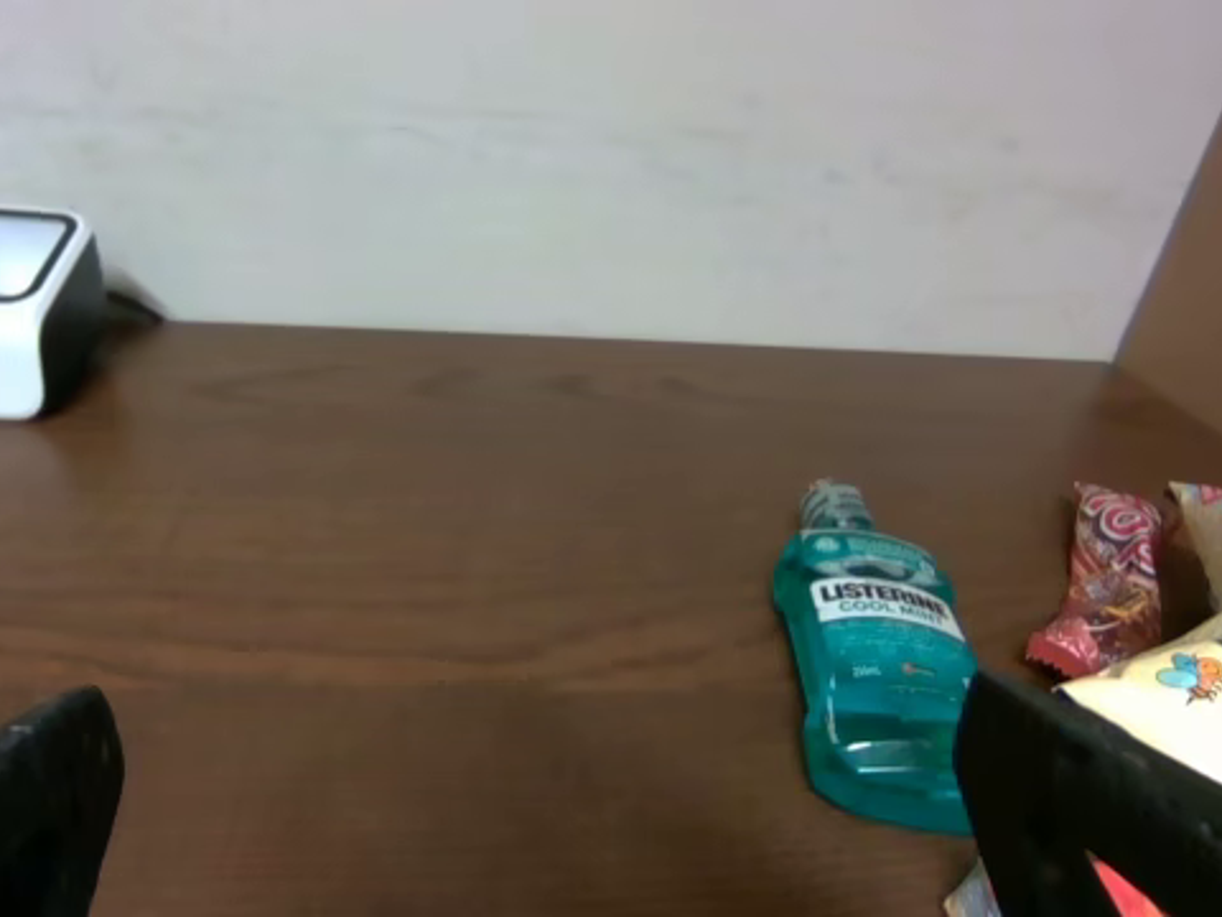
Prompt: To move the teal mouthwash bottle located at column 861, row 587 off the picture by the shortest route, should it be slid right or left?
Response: right

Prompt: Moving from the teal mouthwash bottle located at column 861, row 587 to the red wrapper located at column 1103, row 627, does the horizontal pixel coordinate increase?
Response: yes

